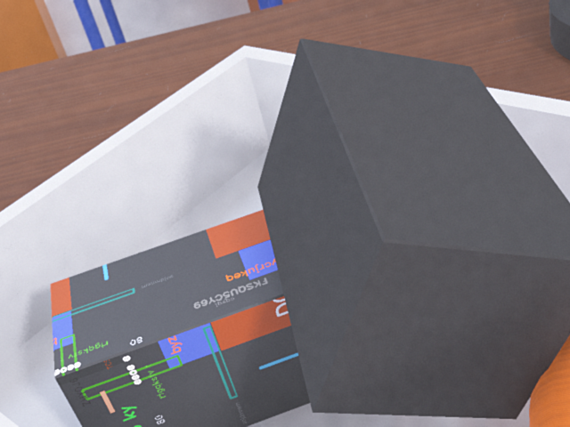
the box seen at (x=418, y=239) observed depth - 25.0 cm.
farther from viewpoint point (x=154, y=204) vs point (x=557, y=221) - Point (x=154, y=204).
est. distance point (x=197, y=221) to the box seen at (x=418, y=239) - 30.1 cm.
point (x=197, y=221) range from camera - 53.6 cm.
camera-to-point (x=180, y=79) distance - 72.4 cm.
